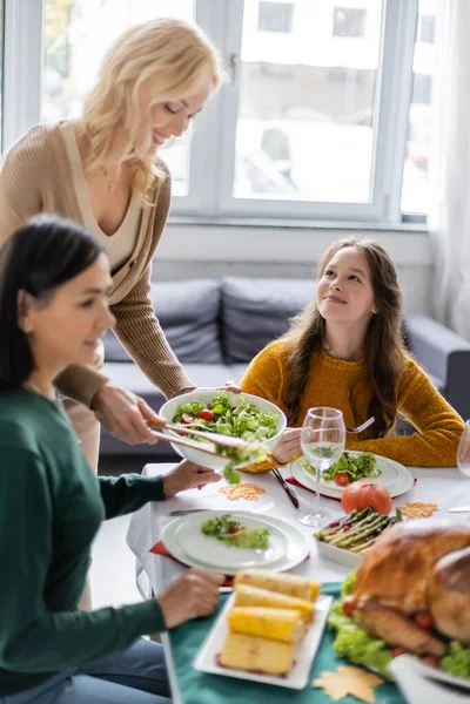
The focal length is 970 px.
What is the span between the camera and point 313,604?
145 centimetres

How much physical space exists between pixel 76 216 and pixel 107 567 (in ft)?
5.43

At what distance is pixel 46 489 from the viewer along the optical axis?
1.33m

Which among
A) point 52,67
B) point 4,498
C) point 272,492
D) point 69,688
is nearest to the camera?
point 4,498

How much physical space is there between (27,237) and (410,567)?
2.33 feet

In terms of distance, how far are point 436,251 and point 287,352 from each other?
2523 millimetres

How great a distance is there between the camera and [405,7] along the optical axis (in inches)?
188

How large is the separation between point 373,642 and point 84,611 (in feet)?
1.34

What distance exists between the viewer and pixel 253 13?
15.3 feet

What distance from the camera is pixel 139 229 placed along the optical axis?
2.24m

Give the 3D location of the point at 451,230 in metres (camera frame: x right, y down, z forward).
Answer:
(1.06, -0.59, 4.74)

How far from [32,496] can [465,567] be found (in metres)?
0.59

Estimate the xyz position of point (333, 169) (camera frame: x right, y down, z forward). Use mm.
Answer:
(502, -936, 4980)

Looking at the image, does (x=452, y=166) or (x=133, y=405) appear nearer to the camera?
(x=133, y=405)

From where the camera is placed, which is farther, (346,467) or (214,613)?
(346,467)

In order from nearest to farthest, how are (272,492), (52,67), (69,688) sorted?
(69,688)
(272,492)
(52,67)

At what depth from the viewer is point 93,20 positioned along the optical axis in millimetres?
4504

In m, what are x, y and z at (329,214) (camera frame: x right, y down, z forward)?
(0.49, -0.71, 5.01)

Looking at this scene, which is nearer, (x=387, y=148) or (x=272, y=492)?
(x=272, y=492)

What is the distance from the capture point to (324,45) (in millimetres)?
4805

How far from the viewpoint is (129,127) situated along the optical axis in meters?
2.00

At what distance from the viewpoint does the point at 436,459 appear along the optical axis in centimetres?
222

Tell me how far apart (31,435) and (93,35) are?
3573 mm
